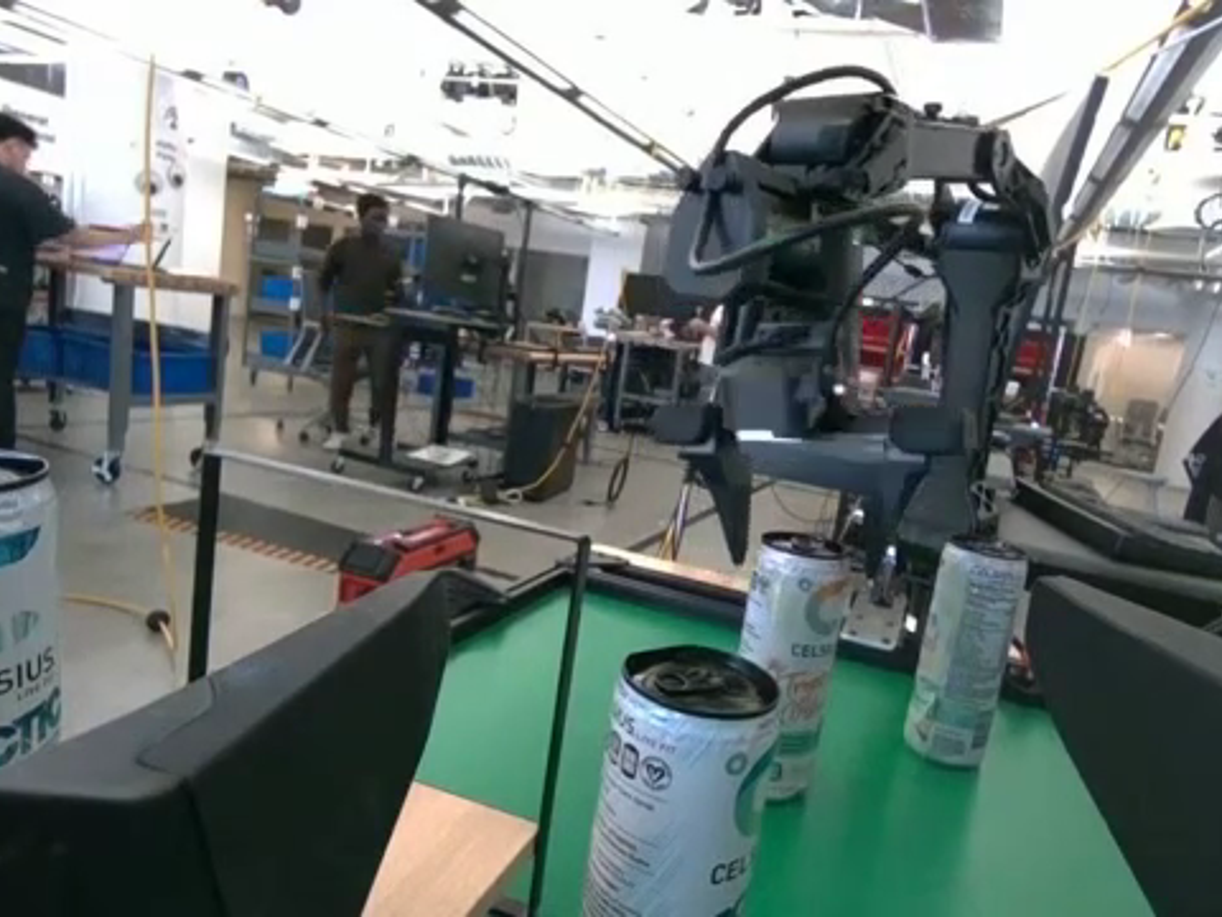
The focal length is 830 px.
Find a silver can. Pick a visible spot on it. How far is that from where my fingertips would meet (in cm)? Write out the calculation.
Where the fingertips would meet: pixel (742, 612), depth ≈ 11.0 cm
Silver can: pixel (696, 699), depth ≈ 26.4 cm
Ahead = object depth − fingertip depth = 26.4 − 11.0 = 15.4 cm
Right of the fingertips ≈ 0.0 cm
Down from the fingertips ≈ 5.5 cm
Total distance = √(ahead² + right² + down²) = √(15.4² + 0.0² + 5.5²) = 16.4 cm
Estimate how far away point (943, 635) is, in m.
0.568
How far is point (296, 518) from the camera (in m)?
3.723
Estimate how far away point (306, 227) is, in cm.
519.5
